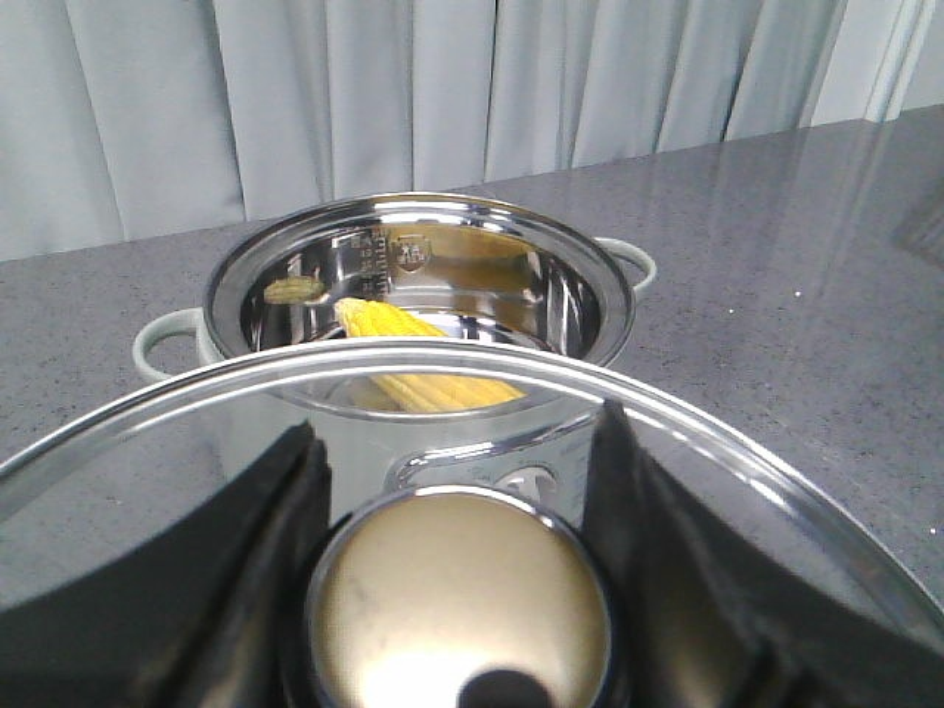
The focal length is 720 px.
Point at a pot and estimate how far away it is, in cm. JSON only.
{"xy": [487, 269], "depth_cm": 49.9}
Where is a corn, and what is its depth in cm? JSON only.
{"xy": [365, 317], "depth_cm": 45.9}
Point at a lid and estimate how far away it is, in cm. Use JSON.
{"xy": [192, 419], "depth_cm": 18.1}
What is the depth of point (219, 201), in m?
0.733
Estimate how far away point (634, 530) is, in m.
0.102
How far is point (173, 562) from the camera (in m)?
0.077
